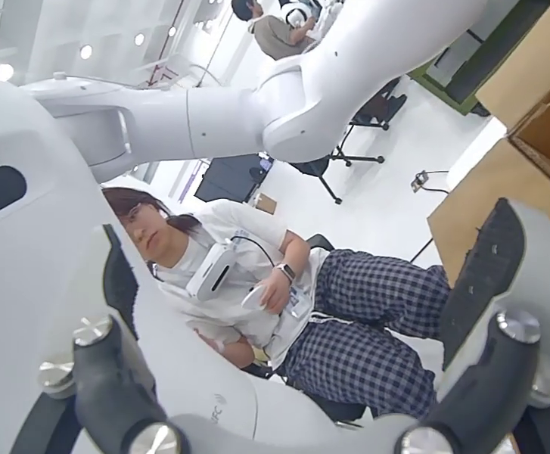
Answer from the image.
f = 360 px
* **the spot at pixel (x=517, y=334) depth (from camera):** 0.07 metres.
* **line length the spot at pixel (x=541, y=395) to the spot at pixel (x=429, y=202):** 1.94 metres.
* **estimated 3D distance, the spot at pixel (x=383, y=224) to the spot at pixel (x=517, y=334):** 2.21 metres.
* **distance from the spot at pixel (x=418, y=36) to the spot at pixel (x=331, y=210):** 2.87 metres.
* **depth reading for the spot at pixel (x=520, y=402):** 0.06 metres.
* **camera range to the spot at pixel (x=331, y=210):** 3.09 metres.
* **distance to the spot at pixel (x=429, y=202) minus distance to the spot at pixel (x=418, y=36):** 1.60 metres.
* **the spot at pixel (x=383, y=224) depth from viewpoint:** 2.19 metres.
